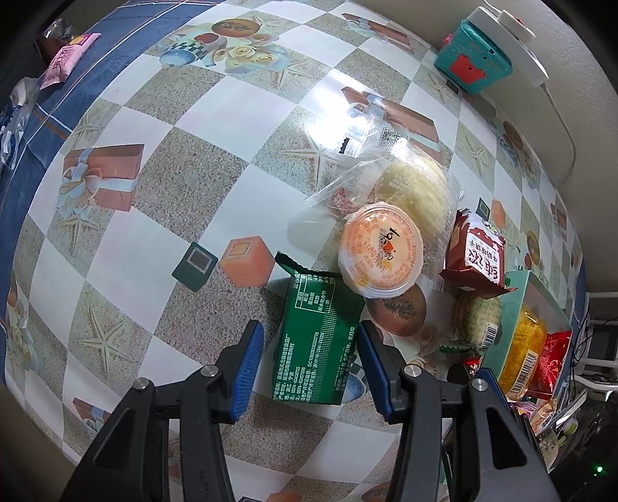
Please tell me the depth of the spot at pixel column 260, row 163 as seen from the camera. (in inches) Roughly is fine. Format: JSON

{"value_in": 5}

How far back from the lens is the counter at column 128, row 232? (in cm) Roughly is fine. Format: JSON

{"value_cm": 12}

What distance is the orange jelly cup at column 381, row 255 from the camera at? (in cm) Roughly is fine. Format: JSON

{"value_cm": 11}

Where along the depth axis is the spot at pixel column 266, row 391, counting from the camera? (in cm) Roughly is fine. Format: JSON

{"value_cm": 13}

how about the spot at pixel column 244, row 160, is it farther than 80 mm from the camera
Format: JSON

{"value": true}

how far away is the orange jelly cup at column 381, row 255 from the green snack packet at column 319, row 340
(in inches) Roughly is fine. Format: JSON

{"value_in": 2}

